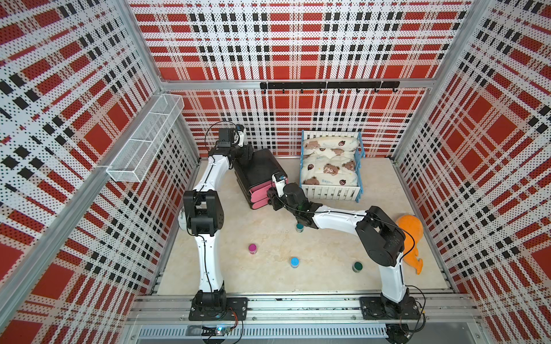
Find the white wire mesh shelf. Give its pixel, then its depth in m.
(133, 162), 0.708 m
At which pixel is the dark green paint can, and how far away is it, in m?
(357, 267), 0.818 m
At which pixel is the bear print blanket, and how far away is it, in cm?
(327, 160), 110.3 cm
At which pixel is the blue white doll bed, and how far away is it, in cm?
(332, 162), 108.5 cm
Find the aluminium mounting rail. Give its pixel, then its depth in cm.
(170, 308), 76.9 cm
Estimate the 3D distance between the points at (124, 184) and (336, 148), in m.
0.916
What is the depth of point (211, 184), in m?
0.625
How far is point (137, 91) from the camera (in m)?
0.794
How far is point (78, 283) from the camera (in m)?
0.569
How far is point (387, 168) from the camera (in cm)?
119.4
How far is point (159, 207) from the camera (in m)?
0.932
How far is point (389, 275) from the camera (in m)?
0.574
